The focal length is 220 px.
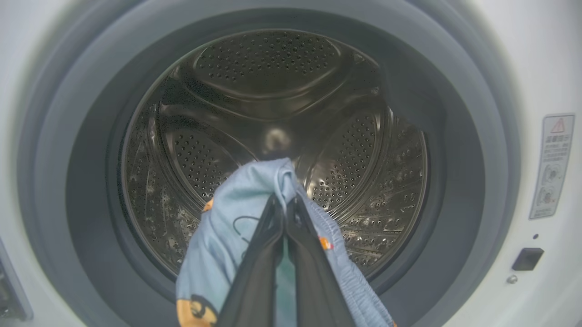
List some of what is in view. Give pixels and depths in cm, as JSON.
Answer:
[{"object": "grey rubber gasket", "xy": [455, 181], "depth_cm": 18.4}, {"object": "perforated steel drum", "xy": [272, 91], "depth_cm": 44.7}]

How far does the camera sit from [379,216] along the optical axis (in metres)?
0.470

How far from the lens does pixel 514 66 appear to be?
12.5 centimetres

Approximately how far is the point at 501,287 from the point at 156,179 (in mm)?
537

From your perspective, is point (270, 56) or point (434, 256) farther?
point (270, 56)

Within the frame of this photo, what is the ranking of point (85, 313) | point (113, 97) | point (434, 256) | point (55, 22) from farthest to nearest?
point (434, 256)
point (85, 313)
point (113, 97)
point (55, 22)

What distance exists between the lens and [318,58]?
430 millimetres

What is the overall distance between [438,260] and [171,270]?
0.281 meters

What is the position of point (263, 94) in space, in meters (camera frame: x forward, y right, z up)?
(0.448, -0.052, 0.160)

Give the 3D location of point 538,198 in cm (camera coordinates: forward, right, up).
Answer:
(16.1, 19.0, -1.8)

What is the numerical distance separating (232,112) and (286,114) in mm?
112

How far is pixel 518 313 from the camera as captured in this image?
19.5cm

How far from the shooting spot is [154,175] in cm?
44.7

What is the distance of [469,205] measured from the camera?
17.2 centimetres

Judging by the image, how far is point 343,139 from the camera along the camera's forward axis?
508 mm

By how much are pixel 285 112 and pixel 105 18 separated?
380 mm

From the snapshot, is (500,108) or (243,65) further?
(243,65)

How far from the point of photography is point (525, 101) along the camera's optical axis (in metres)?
0.133
